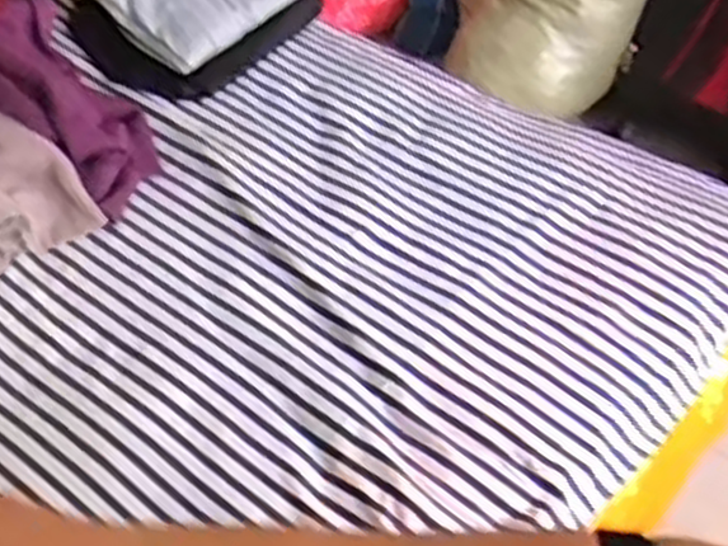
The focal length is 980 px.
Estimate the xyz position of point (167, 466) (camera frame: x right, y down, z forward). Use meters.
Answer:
(-0.160, 0.156, 0.767)

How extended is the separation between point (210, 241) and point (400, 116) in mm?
293

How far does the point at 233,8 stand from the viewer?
1.149 meters

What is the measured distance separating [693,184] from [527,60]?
0.758 m

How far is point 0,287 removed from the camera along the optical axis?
88.0 cm

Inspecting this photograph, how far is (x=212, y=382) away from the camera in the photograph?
0.833 m

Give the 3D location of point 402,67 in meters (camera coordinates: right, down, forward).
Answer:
(0.041, -0.247, 1.217)

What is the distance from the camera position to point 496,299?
959 millimetres

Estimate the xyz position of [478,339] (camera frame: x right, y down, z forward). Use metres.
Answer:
(0.100, 0.062, 0.899)

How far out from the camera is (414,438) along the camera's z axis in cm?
81.0

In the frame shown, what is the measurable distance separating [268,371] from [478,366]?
0.614 ft

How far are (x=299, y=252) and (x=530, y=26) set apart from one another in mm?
960

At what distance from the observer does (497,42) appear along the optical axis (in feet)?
5.773

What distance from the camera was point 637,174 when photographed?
3.517ft

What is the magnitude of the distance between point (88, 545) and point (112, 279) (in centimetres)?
57.3

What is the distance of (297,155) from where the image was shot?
1.077 metres

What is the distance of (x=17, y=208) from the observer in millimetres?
922

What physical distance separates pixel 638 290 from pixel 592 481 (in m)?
0.232
